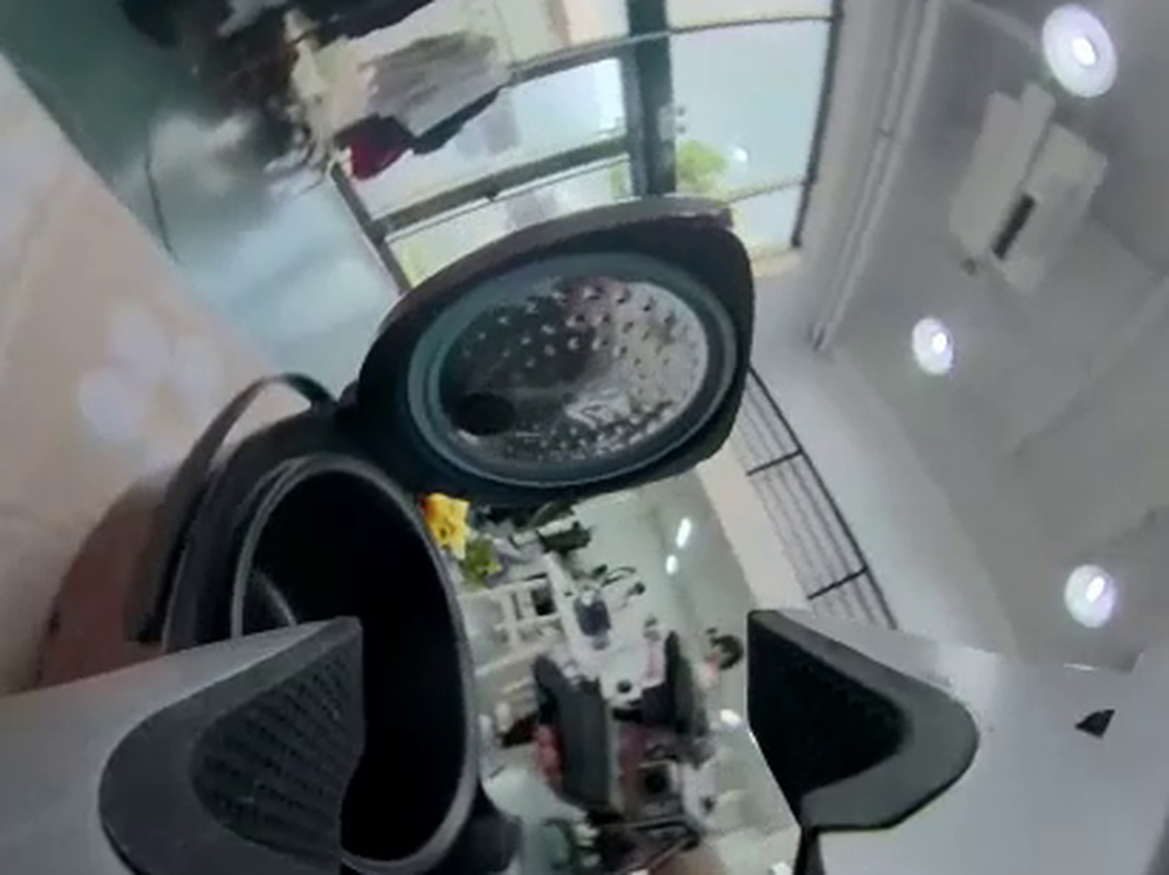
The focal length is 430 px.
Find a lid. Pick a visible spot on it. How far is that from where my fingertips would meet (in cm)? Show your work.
Where the fingertips would meet: pixel (584, 611), depth ~ 11.0 cm
Lid: pixel (574, 360), depth ~ 28.8 cm
Forward = object depth - fingertip depth = 28.8 - 11.0 = 17.8 cm
Right of the fingertips ~ 0.5 cm
Down from the fingertips ~ -8.8 cm
Distance = sqrt(forward**2 + right**2 + down**2) = sqrt(17.8**2 + 0.5**2 + (-8.8)**2) = 19.9 cm
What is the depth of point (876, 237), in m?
4.394
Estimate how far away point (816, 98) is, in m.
3.195
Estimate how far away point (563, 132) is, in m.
3.047
